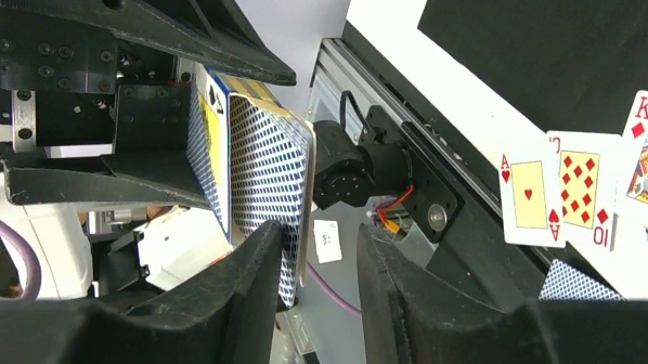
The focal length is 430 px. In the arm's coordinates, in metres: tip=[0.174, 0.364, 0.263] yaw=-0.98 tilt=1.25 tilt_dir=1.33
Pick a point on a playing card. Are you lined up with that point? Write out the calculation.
Playing card: pixel (647, 189)
Where the gripper would land if lowered vertically: (319, 229)
Error right in the picture ~ -0.027 m, ignoring height (the point only appears right of the landing spot because of the viewpoint)
Error up in the picture ~ -0.001 m
Picture right, in the arm's axes = (cos(yaw), sin(yaw)) = (cos(-0.98), sin(-0.98)) = (0.557, -0.830)
Picture up, in the arm's axes = (-sin(yaw), cos(yaw)) = (0.830, 0.557)
Move = error right * picture right + error up * picture up = -0.027 * (0.557, -0.830) + (-0.001) * (0.830, 0.557) = (-0.016, 0.022) m
Target = tip + move = (0.174, 0.364) + (-0.016, 0.022) = (0.158, 0.386) m
Length of the move = sqrt((-0.016)**2 + 0.022**2) = 0.027 m
Lined up (within 0.02 m)? 0.027 >= 0.02, so no
